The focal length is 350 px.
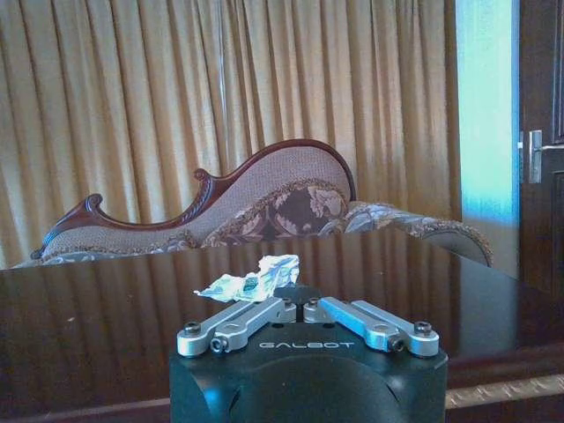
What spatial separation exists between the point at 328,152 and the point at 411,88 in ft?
3.43

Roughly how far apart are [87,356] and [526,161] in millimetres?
1845

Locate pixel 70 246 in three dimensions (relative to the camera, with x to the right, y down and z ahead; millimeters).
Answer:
(-1005, 157, 1666)

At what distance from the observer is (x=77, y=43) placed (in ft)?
7.05

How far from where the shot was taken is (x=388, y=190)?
2521 mm

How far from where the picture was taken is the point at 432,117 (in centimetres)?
244.7

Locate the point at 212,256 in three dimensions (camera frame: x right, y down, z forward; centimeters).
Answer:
(-11.4, 7.4, 60.7)

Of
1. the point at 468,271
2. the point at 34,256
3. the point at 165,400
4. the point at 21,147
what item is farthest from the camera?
the point at 21,147

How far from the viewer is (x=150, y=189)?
2.30 m

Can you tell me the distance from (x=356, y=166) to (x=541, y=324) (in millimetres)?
2217

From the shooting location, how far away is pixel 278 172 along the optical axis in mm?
1786

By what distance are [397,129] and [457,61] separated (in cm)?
56.7

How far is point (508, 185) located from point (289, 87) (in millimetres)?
1433

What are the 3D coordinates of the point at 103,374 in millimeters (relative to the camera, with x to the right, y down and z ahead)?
(-142, 131, 279)

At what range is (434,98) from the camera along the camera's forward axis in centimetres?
242.6

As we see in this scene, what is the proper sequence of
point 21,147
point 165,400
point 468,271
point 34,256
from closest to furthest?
point 165,400
point 468,271
point 34,256
point 21,147

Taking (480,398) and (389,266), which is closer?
(480,398)

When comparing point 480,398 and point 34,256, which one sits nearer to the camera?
point 480,398

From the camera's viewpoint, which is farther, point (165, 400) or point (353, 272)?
point (353, 272)

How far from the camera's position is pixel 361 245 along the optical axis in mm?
596

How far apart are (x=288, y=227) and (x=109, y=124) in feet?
4.80

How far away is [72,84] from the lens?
217.8cm

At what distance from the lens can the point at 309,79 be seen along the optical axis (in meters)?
2.35
